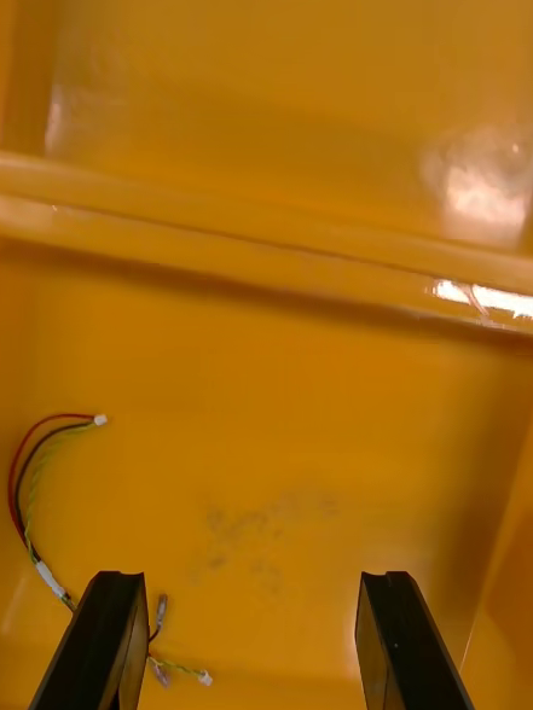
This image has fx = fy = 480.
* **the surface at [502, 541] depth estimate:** 11.0 in
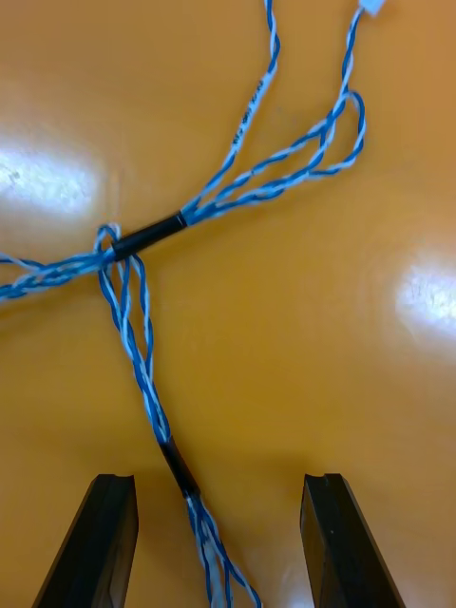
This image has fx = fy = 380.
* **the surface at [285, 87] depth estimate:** 4.3 in
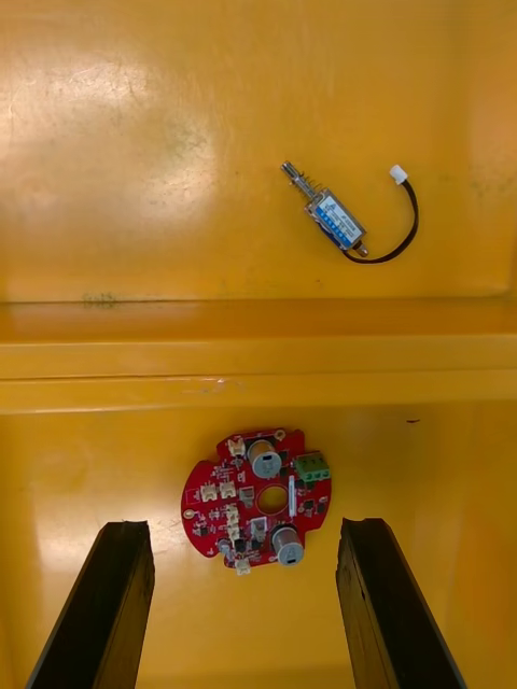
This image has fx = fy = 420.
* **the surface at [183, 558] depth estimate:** 10.6 in
